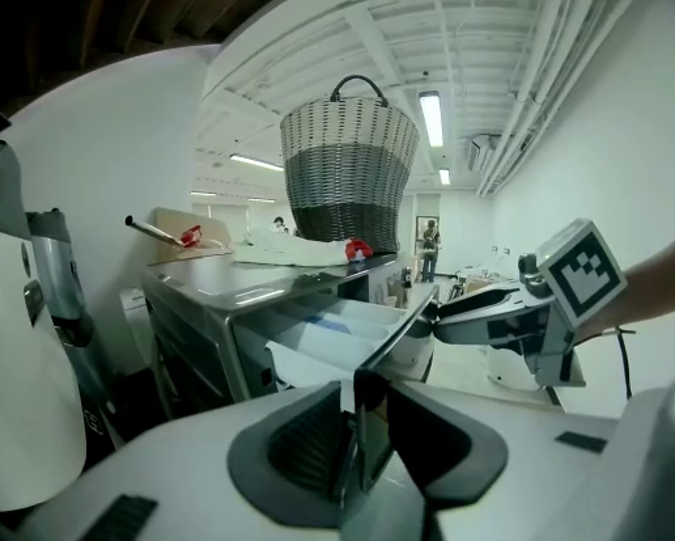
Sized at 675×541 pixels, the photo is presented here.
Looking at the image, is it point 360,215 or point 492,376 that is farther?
point 492,376

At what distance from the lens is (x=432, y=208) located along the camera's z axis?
4.524m

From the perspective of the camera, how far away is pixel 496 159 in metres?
2.280

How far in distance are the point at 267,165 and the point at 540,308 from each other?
14.915 feet

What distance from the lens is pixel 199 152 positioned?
316.6cm

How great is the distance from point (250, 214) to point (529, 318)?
20.155 ft

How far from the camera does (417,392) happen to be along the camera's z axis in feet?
0.252

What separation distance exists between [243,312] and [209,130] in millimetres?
3794

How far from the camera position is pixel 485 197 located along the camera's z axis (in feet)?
12.369

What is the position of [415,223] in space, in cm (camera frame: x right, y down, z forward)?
(192.0, -120.2, 462.5)

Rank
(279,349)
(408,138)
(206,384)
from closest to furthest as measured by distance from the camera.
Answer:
(279,349) → (206,384) → (408,138)

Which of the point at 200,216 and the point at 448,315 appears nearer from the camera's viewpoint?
the point at 448,315

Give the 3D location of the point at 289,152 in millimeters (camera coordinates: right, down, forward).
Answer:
(-139, -334, 516)

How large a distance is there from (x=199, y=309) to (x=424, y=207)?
531.4 cm

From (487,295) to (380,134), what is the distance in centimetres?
46.3

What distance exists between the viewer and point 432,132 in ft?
6.670

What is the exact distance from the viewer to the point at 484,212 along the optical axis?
12.488 ft

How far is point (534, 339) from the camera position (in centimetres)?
13.2

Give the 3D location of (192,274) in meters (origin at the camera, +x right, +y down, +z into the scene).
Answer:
(-0.221, 0.003, 0.271)

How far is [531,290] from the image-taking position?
0.137 m

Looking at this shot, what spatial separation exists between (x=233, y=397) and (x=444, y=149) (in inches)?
163.52

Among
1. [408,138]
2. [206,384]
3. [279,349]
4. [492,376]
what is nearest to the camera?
[279,349]

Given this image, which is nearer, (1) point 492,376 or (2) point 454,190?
(1) point 492,376
